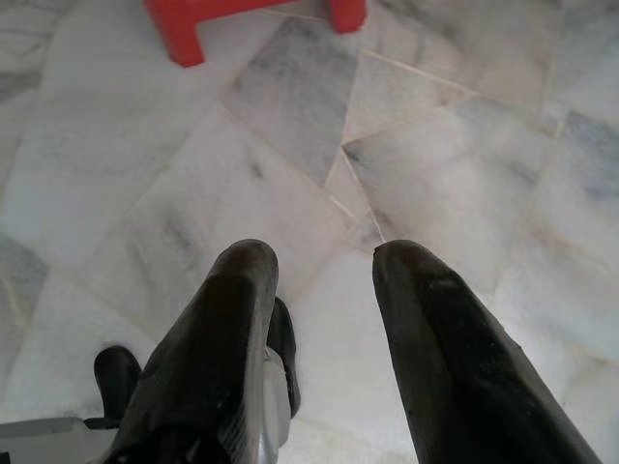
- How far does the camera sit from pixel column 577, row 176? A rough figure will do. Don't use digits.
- sixty-four centimetres
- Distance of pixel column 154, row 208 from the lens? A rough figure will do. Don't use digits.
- sixty-six centimetres
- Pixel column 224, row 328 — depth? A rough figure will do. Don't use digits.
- six centimetres
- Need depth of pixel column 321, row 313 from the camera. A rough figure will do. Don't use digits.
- sixty-four centimetres
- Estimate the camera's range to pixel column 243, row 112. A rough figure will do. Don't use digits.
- sixty-seven centimetres
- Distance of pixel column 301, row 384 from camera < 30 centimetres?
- no
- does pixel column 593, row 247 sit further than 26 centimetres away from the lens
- yes
